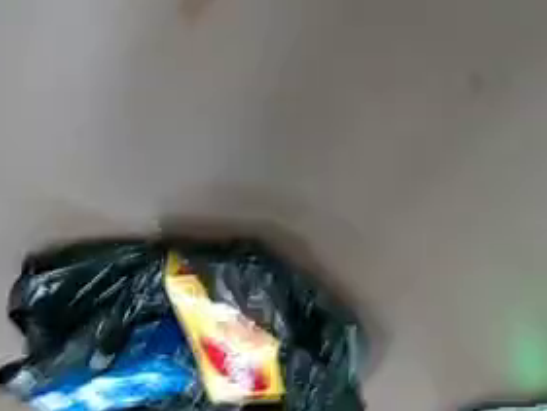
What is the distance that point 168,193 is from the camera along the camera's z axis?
645 mm

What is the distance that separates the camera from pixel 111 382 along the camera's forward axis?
738 mm

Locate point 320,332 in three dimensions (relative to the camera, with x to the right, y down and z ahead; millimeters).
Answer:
(43, 117, 706)

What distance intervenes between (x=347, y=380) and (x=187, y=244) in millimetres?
199

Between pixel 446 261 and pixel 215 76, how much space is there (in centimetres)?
27.1

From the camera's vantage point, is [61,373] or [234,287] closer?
[234,287]

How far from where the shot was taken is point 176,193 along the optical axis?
64.4cm

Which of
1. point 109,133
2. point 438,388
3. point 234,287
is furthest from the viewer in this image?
point 438,388

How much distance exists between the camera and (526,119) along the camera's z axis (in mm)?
555

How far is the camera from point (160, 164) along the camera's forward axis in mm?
622

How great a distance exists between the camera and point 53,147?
61.9cm

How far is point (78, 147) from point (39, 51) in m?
0.092

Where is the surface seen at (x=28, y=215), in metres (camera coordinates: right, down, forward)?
(-0.221, 0.008, 0.679)

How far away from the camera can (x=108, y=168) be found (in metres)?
0.629

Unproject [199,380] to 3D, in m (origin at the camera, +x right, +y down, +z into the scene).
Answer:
(-0.078, 0.184, 0.797)

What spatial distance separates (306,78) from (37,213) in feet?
0.937

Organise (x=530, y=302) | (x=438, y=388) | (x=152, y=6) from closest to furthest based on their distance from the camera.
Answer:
(x=152, y=6) < (x=530, y=302) < (x=438, y=388)

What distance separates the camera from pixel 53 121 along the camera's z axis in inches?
23.63

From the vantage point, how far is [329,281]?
2.317ft

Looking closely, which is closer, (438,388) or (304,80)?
(304,80)

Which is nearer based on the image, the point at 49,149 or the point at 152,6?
the point at 152,6

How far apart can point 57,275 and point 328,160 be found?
0.277m

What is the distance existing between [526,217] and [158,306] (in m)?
0.341
